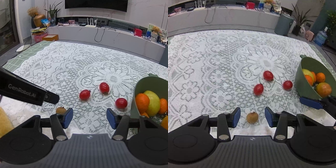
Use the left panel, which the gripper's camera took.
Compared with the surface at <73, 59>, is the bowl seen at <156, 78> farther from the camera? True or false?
false
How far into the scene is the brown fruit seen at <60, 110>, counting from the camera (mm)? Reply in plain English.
Relative to the camera, the brown fruit seen at <60, 110> sits at a depth of 218 millimeters.
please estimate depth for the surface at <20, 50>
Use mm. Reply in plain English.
Measured from the camera, the surface at <20, 50> is 1164 millimeters away.
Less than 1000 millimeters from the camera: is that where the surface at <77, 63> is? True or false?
true
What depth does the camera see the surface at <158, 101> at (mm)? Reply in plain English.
Relative to the camera, the surface at <158, 101> sits at a depth of 189 millimeters.
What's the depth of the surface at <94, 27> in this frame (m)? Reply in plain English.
The surface at <94, 27> appears at a camera distance of 1.497 meters.
